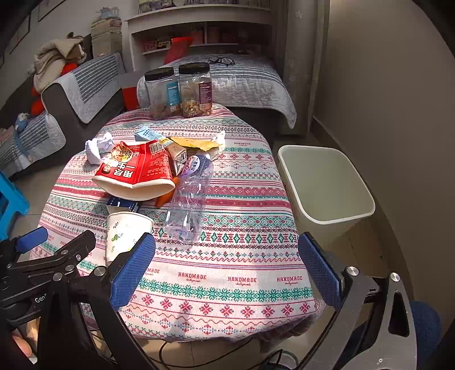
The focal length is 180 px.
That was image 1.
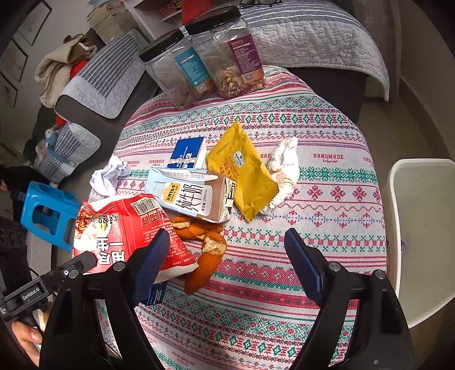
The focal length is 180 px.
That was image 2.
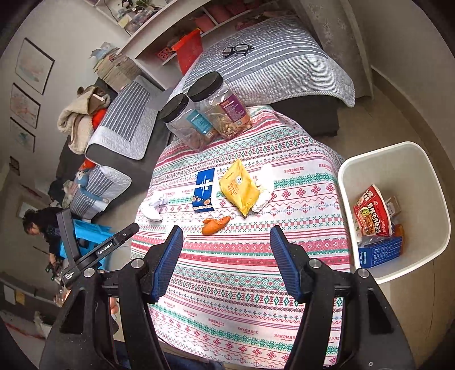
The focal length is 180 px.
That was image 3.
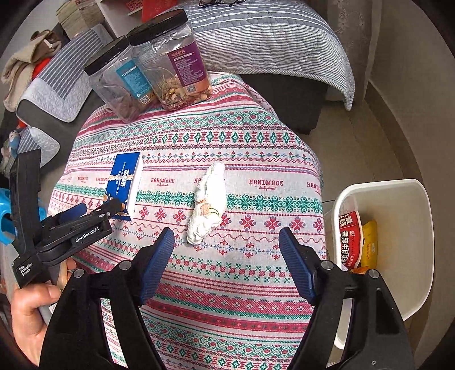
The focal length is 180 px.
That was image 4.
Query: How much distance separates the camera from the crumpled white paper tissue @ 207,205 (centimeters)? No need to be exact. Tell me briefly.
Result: Looks like 18 cm.
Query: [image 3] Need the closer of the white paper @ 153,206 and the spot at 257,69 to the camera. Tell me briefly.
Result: The nearer one is the spot at 257,69.
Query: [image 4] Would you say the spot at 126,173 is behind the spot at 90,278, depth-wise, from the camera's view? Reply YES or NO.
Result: YES
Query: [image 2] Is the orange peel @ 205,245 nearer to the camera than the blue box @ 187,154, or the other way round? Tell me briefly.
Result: The orange peel is closer.
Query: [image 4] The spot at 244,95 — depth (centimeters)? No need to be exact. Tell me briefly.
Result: Roughly 25 cm from the viewpoint.
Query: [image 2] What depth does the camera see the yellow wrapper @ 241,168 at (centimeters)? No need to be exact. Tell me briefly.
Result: Around 20 cm.
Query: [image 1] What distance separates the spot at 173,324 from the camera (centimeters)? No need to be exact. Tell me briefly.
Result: Roughly 17 cm from the viewpoint.
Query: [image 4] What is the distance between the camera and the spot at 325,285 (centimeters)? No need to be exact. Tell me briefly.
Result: I'd estimate 6 cm.
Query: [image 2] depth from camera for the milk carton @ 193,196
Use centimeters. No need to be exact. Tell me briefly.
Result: Approximately 19 cm.
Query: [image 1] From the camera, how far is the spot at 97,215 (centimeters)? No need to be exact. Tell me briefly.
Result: The camera is 28 cm from the spot at 97,215.
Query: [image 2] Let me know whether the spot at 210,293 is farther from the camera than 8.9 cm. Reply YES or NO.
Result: YES
